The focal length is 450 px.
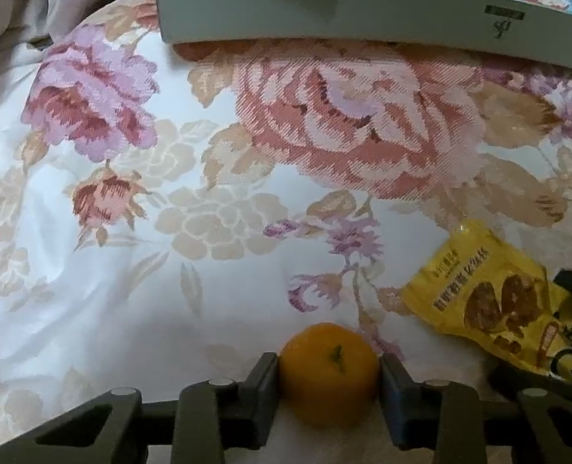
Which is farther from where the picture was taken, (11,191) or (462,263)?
(11,191)

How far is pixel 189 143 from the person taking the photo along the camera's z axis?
0.254m

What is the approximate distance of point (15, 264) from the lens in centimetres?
20.2

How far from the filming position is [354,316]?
18.2 cm

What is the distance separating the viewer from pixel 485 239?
0.619ft

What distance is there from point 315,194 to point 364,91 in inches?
2.77

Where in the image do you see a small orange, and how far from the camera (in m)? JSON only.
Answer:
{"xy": [329, 378], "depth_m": 0.129}

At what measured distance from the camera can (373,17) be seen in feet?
0.678

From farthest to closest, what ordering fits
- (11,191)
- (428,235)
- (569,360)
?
1. (11,191)
2. (428,235)
3. (569,360)

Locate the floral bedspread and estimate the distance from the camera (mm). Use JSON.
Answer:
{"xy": [146, 229], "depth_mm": 216}

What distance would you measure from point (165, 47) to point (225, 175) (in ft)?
0.299

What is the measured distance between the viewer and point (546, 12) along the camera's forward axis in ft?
0.628

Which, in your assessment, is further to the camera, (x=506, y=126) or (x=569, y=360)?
(x=506, y=126)

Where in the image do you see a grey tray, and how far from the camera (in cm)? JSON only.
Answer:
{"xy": [415, 20], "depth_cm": 20.6}

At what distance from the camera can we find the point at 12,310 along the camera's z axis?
18.3 centimetres

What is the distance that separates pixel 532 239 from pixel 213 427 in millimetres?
199

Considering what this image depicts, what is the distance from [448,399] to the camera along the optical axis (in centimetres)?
8.8

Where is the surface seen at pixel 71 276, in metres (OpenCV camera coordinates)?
(-0.102, 0.020, 0.194)

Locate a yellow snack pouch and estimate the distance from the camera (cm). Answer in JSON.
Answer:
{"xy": [504, 306], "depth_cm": 16.7}

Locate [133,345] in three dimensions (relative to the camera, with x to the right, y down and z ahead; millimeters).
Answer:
(-61, 44, 166)
